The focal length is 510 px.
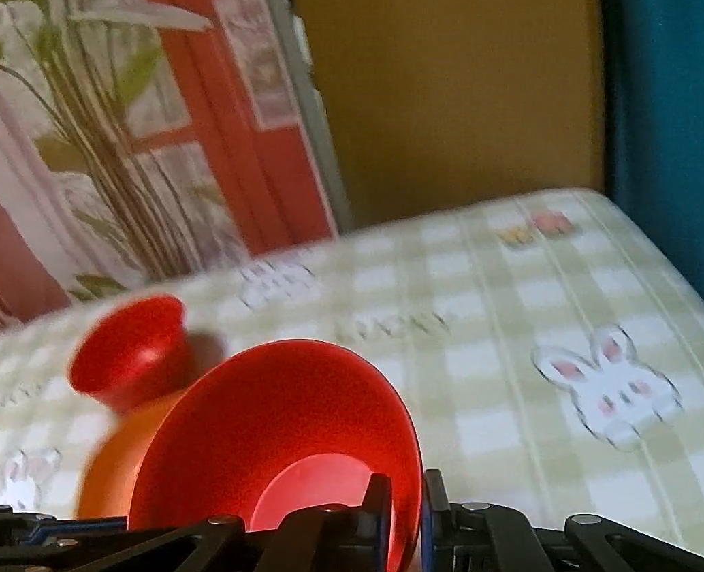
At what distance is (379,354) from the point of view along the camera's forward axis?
0.374m

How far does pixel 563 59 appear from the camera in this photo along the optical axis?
17.63 inches

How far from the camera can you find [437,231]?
0.501 m

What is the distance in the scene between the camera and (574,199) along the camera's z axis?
1.637 ft

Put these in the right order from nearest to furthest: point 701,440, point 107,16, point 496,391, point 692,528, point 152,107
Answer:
point 692,528 → point 701,440 → point 496,391 → point 107,16 → point 152,107

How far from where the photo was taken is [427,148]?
1.769ft

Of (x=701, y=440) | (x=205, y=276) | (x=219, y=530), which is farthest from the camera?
(x=205, y=276)

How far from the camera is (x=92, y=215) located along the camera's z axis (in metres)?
0.564

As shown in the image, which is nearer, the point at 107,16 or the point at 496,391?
the point at 496,391

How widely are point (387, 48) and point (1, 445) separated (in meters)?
0.553

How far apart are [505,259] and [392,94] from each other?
21.5 centimetres

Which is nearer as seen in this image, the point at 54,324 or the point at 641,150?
the point at 641,150

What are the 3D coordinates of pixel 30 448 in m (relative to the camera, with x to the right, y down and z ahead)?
(-0.307, 0.136, 0.393)

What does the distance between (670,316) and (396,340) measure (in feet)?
0.696

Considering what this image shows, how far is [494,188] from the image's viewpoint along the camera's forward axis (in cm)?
55.2

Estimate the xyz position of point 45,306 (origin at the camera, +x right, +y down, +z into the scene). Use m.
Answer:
(-0.450, 0.012, 0.653)

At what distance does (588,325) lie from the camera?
341 millimetres

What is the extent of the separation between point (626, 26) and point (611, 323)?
29.5 cm

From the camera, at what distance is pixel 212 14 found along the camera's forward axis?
1.421 ft

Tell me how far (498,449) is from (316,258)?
0.296 meters

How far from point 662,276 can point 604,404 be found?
15.8 centimetres

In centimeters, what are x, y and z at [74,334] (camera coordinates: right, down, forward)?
(-32.9, 4.5, 53.8)
